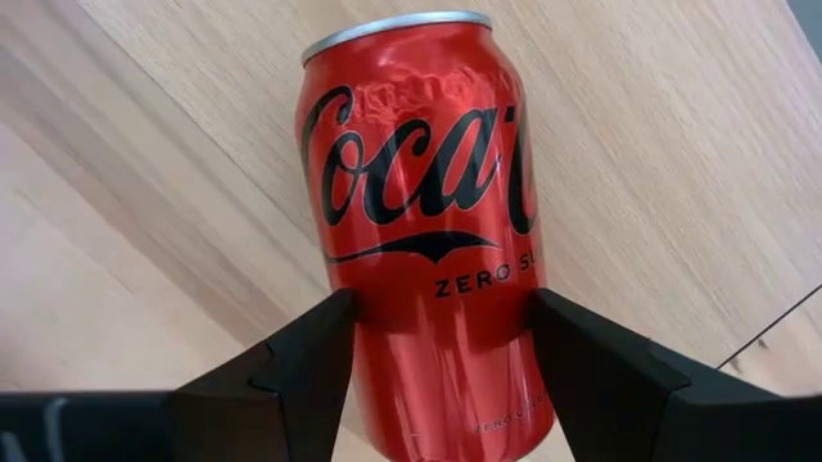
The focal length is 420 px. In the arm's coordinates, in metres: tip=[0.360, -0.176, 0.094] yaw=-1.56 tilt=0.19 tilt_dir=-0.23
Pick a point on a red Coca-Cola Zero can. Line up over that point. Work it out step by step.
Red Coca-Cola Zero can: pixel (424, 244)
Where the gripper would land: (448, 303)
Error right in the picture ≈ -0.007 m
Error up in the picture ≈ 0.017 m
Picture right, in the arm's axes = (cos(yaw), sin(yaw)) = (cos(-1.56), sin(-1.56)) = (0.011, -1.000)
Picture up, in the arm's axes = (-sin(yaw), cos(yaw)) = (1.000, 0.011)
Move = error right × picture right + error up × picture up = -0.007 × (0.011, -1.000) + 0.017 × (1.000, 0.011) = (0.017, 0.007) m
Target = tip + move = (0.360, -0.176) + (0.017, 0.007) = (0.377, -0.169) m
Distance to move = √(0.017² + 0.007²) = 0.018 m
Lined up before moving (within 0.02 m)? 0.018 < 0.02, so yes
